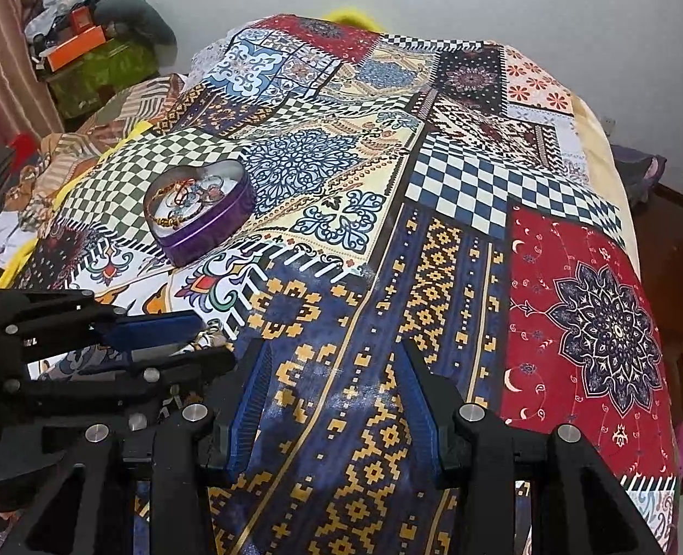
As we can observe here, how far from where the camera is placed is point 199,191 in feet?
0.89

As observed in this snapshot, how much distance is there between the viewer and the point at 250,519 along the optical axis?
0.10 meters

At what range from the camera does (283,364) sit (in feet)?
0.52

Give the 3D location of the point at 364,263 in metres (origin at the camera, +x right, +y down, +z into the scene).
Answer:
(0.014, -0.009, 0.206)

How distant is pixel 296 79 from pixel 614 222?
1.657 feet

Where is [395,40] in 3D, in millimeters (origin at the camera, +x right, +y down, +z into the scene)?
(131, -539, 628)

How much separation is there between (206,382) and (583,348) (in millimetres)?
218

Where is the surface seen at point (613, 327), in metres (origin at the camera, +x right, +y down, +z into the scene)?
(0.189, 0.037, 0.176)

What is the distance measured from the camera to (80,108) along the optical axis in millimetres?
1123

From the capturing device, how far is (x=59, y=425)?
0.260ft

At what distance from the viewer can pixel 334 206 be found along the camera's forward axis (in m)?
0.23

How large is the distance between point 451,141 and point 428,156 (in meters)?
0.09

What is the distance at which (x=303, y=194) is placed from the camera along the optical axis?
0.26 meters

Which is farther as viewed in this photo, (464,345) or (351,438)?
(464,345)

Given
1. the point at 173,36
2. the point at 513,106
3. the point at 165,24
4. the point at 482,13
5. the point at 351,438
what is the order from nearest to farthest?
the point at 351,438
the point at 513,106
the point at 482,13
the point at 165,24
the point at 173,36

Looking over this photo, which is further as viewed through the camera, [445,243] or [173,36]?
[173,36]

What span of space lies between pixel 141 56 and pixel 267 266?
1739mm

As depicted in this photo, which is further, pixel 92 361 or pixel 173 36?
pixel 173 36

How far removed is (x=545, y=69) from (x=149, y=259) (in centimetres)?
151.4

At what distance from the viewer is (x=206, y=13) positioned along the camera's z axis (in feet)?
3.62

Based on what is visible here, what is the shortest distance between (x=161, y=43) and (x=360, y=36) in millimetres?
1281

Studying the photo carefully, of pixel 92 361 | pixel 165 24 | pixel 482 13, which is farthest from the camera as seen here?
pixel 165 24

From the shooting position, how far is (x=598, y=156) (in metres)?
0.40
